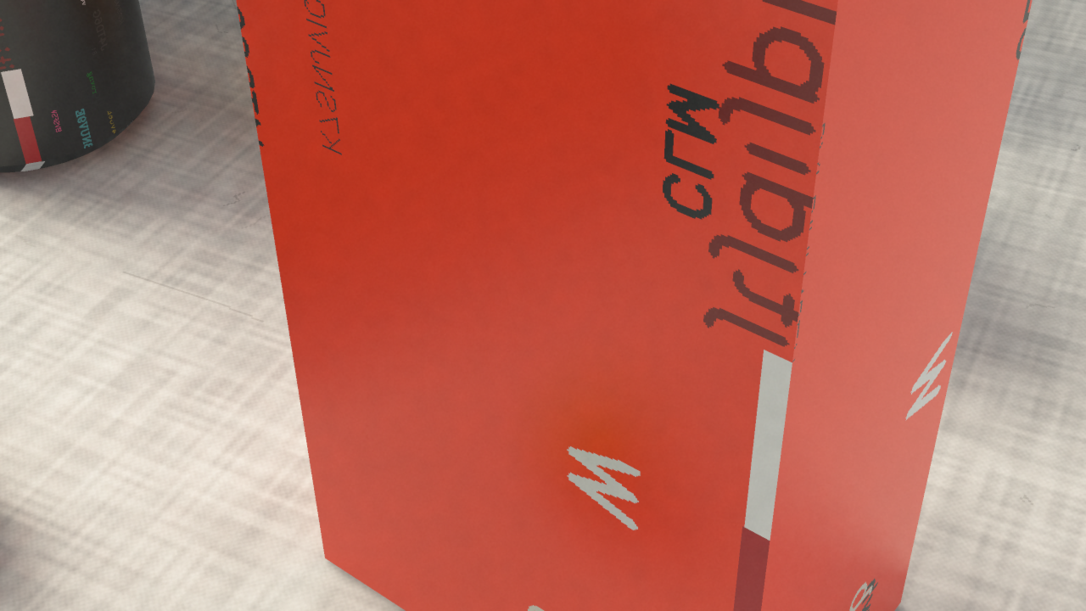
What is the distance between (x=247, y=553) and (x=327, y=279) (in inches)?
3.39

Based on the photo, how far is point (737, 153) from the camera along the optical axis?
0.178 m

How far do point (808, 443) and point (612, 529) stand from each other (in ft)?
0.135

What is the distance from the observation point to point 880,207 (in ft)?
0.639

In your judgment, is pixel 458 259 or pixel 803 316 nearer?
pixel 803 316

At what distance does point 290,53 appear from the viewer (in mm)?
225

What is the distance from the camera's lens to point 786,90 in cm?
16.9

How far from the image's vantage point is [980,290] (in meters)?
0.377

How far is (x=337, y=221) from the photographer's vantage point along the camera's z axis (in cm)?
24.1

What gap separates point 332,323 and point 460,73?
0.071m

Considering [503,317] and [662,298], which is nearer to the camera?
[662,298]

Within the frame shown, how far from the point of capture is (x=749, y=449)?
0.673 ft

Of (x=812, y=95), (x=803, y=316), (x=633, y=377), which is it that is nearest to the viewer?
(x=812, y=95)

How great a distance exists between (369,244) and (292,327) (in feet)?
0.122

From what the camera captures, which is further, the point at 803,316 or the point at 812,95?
the point at 803,316

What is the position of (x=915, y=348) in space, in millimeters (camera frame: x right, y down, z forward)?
(60, 7, 235)

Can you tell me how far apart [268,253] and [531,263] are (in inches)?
7.61

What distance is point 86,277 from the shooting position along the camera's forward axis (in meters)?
0.386

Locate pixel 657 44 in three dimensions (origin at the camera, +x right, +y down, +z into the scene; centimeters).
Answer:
(1.4, -3.2, 17.7)

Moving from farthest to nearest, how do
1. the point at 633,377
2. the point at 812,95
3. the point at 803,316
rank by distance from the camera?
1. the point at 633,377
2. the point at 803,316
3. the point at 812,95

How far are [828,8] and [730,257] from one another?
39mm

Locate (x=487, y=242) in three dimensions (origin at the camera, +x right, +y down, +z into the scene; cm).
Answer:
(-0.8, -0.9, 21.8)

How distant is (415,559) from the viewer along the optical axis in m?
0.284
